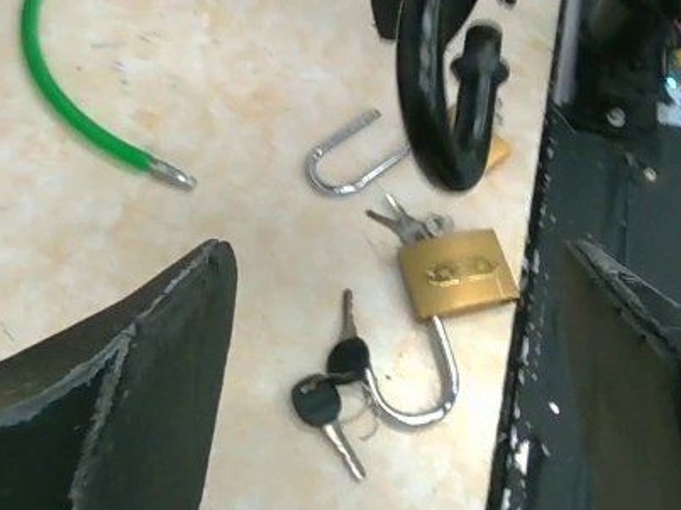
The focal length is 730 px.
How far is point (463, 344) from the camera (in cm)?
45.2
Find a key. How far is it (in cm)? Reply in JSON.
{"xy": [314, 393], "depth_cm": 41.4}
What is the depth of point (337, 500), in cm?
39.1
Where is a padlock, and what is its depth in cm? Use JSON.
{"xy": [458, 275], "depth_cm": 46.2}
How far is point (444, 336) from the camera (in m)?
0.446
